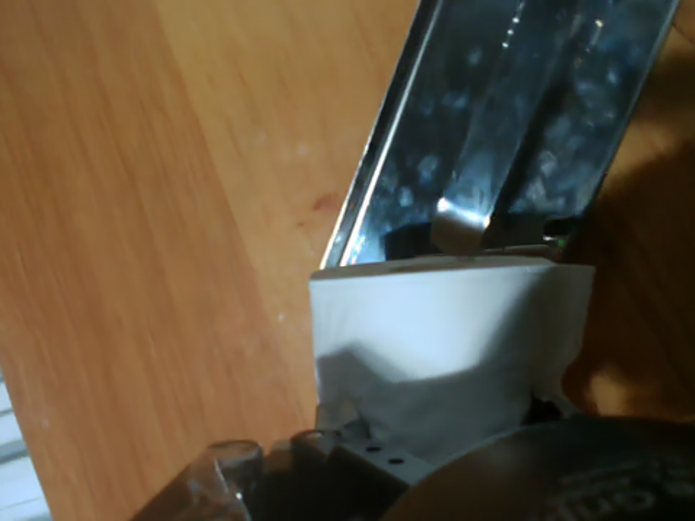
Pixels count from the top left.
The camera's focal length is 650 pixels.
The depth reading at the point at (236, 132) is 331 mm.
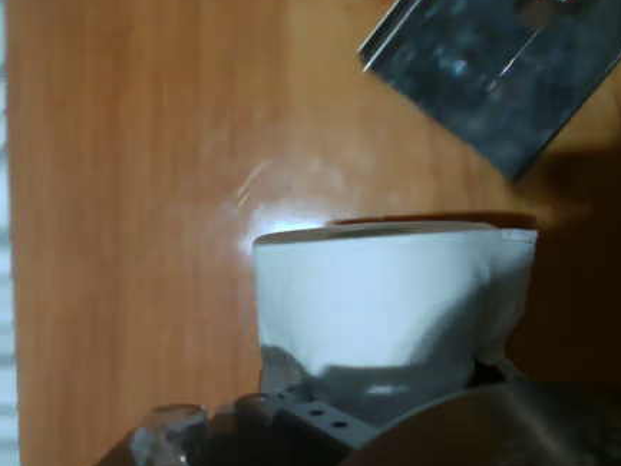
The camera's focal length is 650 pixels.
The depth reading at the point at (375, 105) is 340 mm.
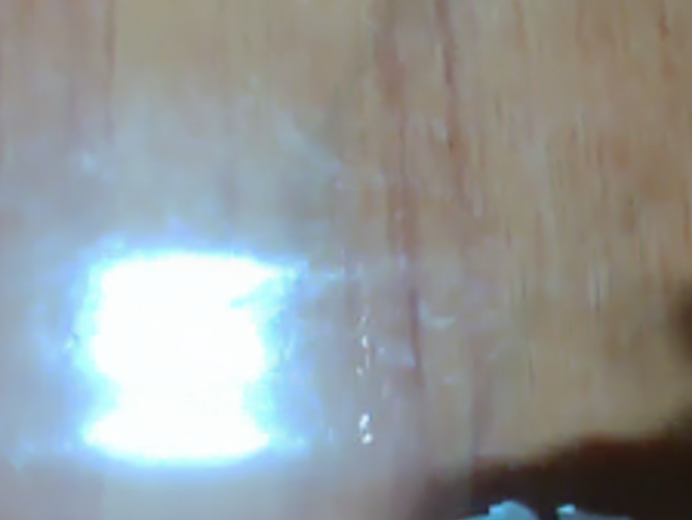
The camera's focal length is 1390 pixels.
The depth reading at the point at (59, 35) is 385 mm.
